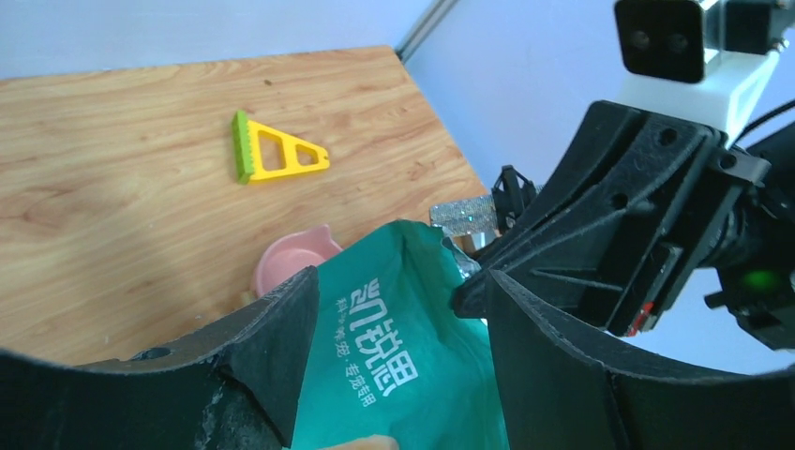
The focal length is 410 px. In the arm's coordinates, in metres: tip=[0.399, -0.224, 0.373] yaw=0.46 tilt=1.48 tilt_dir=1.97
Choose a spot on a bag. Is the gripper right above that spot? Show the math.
Bag: pixel (398, 380)
Where the gripper would land: (337, 318)
Gap right in the picture: about 0.027 m
Gap up in the picture: about -0.027 m
Picture right, in the arm's axes = (cos(yaw), sin(yaw)) = (cos(0.46), sin(0.46)) = (0.896, 0.444)
Picture up, in the arm's axes = (-sin(yaw), cos(yaw)) = (-0.444, 0.896)
Move = gap right * picture right + gap up * picture up = 0.027 * (0.896, 0.444) + (-0.027) * (-0.444, 0.896) = (0.036, -0.012) m
Target = tip + move = (0.399, -0.224) + (0.036, -0.012) = (0.435, -0.236) m
Distance to move = sqrt(0.036^2 + (-0.012)^2) = 0.038 m
Lined up (within 0.02 m)? 0.038 >= 0.02, so no
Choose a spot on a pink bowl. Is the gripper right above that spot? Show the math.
Pink bowl: pixel (305, 248)
Where the gripper would land: (337, 318)
Gap right in the picture: about 0.063 m (measured parallel to the ground, though from here the point appears left of the landing spot)
Gap up in the picture: about 0.186 m
Picture right, in the arm's axes = (cos(yaw), sin(yaw)) = (cos(0.46), sin(0.46)) = (0.896, 0.444)
Picture up, in the arm's axes = (-sin(yaw), cos(yaw)) = (-0.444, 0.896)
Move = gap right * picture right + gap up * picture up = 0.063 * (0.896, 0.444) + 0.186 * (-0.444, 0.896) = (-0.026, 0.195) m
Target = tip + move = (0.399, -0.224) + (-0.026, 0.195) = (0.373, -0.029) m
Distance to move = sqrt((-0.026)^2 + 0.195^2) = 0.197 m
Lined up (within 0.02 m)? 0.197 >= 0.02, so no
